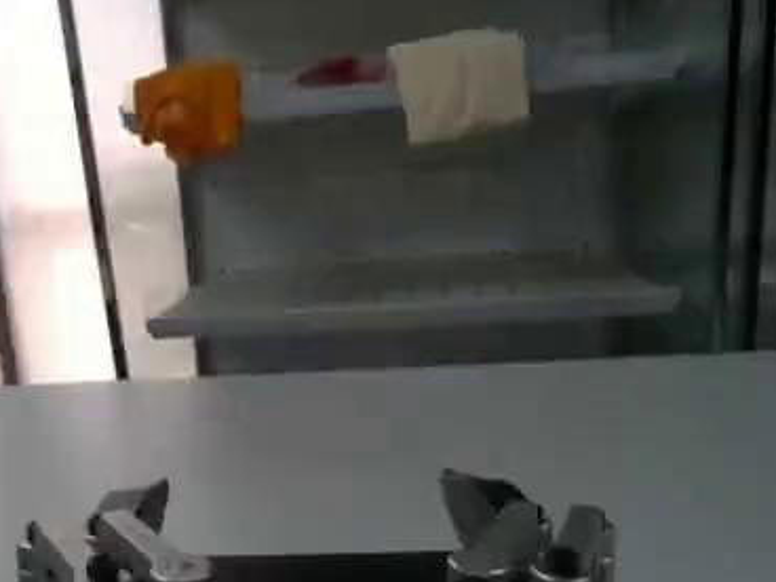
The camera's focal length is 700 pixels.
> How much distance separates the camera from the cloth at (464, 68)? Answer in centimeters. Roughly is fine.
Around 107 cm
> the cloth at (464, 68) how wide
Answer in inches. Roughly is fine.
Around 7 in
